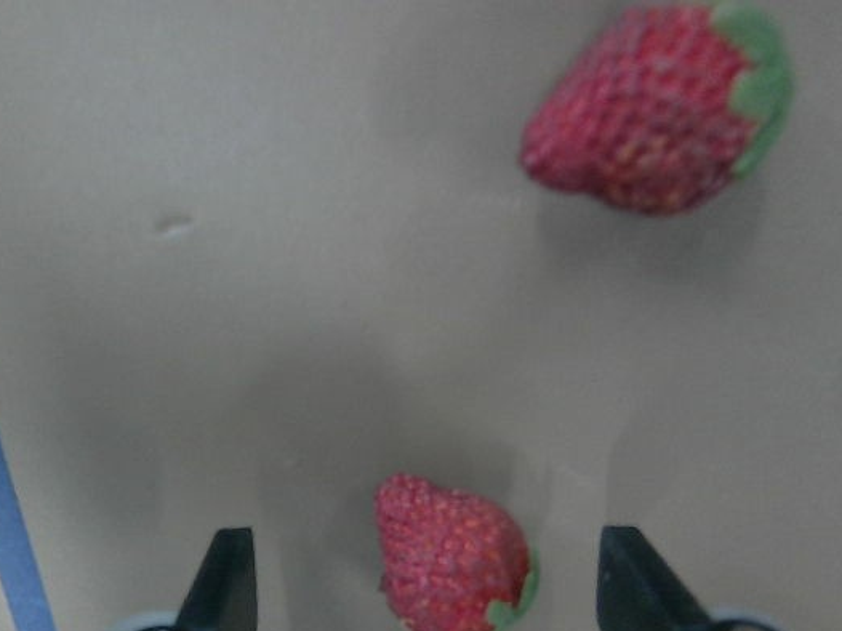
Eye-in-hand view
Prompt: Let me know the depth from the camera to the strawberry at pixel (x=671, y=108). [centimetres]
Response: 10.4 cm

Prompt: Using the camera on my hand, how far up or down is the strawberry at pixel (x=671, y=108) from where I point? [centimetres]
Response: 8.6 cm up

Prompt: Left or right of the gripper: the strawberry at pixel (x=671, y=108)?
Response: right

